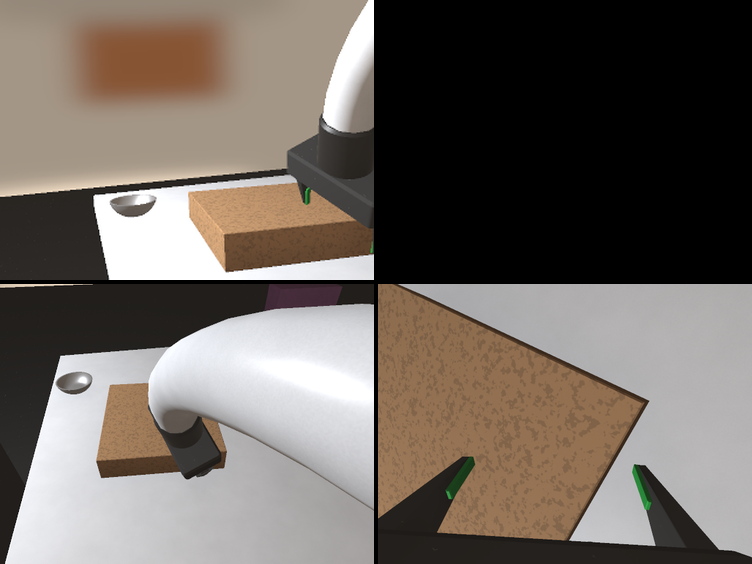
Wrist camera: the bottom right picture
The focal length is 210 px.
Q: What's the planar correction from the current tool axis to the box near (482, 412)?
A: 1.7 inches left, then 1.1 inches up
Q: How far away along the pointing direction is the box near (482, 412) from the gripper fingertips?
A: 0.5 inches
